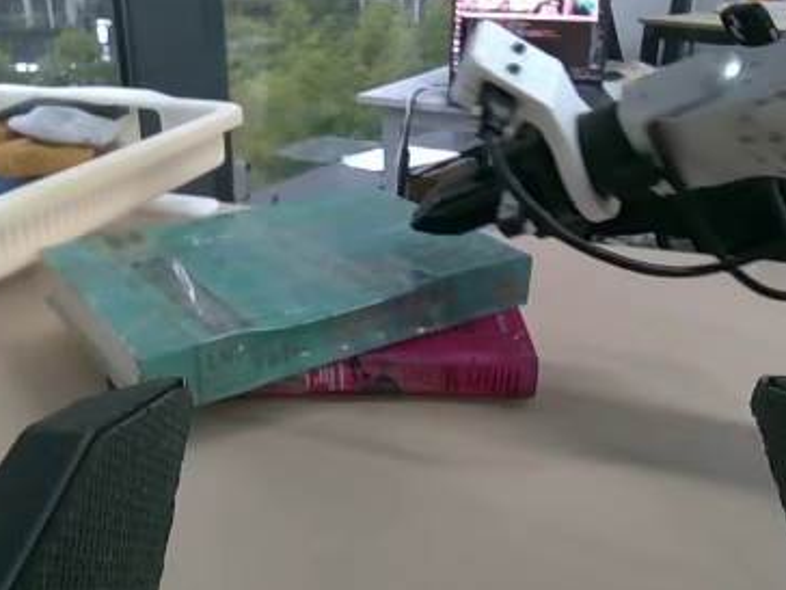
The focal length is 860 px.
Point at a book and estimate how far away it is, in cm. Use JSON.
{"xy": [238, 301], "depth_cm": 42.4}
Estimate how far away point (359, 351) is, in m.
0.436
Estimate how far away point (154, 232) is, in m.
0.512
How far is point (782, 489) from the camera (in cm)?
9.7
